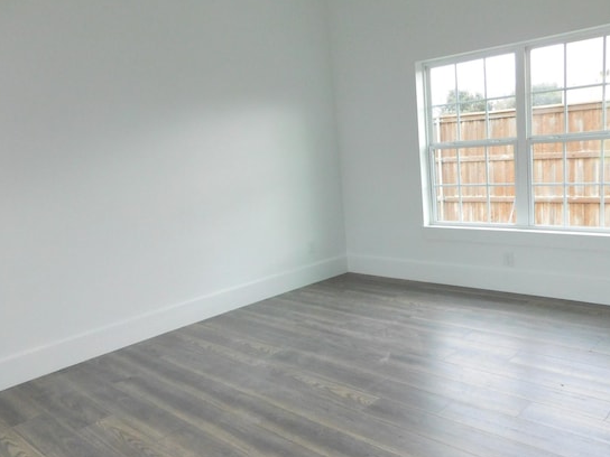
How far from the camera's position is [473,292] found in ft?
14.4

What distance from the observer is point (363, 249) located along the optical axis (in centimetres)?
539

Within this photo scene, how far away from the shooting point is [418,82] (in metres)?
4.69

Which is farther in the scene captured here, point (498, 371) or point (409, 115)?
point (409, 115)

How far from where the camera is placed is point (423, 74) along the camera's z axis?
4715 millimetres

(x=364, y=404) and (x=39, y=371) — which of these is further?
(x=39, y=371)

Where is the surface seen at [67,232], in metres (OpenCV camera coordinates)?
(-1.64, 0.03, 3.56)

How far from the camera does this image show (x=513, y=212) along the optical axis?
4340 millimetres

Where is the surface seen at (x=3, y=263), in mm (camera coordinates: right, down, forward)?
(-1923, 226, 3287)

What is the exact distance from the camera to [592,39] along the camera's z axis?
3.71 metres

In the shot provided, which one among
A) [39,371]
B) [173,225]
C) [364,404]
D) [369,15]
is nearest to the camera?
[364,404]

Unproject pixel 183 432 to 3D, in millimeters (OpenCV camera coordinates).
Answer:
(-607, 1022, 2542)

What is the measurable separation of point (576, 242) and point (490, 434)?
222cm

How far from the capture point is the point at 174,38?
159 inches

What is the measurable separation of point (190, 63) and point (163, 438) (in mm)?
2916

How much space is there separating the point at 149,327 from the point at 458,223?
2.88 m

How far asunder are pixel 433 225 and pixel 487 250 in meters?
0.61

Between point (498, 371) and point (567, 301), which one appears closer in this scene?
point (498, 371)

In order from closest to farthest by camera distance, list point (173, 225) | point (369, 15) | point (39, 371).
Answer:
point (39, 371) < point (173, 225) < point (369, 15)

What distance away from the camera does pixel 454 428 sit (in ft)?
7.69

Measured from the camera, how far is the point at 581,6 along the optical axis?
11.8ft

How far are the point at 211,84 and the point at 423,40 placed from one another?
1927 mm

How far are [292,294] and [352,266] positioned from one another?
943 mm
